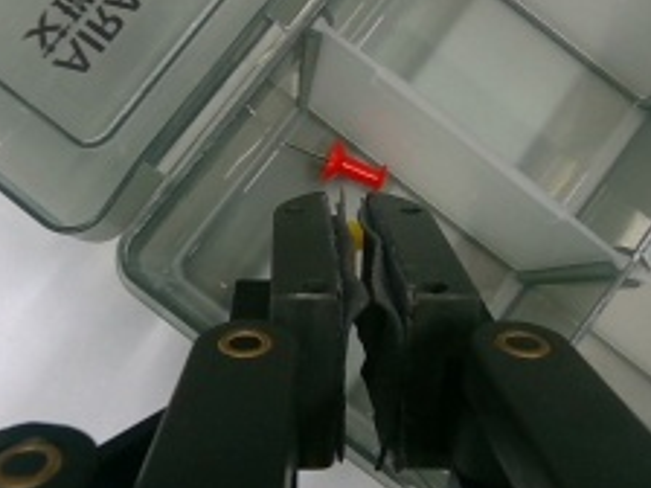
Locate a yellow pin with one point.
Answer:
(353, 233)

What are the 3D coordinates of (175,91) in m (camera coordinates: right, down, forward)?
(-0.028, -0.028, 0.118)

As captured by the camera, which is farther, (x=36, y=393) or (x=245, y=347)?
(x=36, y=393)

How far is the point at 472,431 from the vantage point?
3.05 inches

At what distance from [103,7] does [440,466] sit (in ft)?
0.331

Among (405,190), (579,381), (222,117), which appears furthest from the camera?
(405,190)

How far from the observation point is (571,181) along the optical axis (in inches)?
5.65

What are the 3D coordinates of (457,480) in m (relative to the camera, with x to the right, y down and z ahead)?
(0.017, 0.030, 0.078)

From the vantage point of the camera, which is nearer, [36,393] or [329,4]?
[329,4]

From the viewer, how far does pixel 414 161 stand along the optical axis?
4.88 inches

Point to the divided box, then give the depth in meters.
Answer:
[588,114], 0.146 meters

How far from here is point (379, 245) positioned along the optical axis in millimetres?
94

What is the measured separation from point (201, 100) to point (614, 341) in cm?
10.0

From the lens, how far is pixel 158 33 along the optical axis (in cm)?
11.9

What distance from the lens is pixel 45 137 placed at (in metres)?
0.116

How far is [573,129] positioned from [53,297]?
0.396ft

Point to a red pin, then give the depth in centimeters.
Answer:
(353, 169), 13.3 centimeters

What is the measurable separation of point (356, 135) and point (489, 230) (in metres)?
0.034

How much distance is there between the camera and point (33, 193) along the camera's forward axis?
114 mm

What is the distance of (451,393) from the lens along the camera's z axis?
0.267 feet
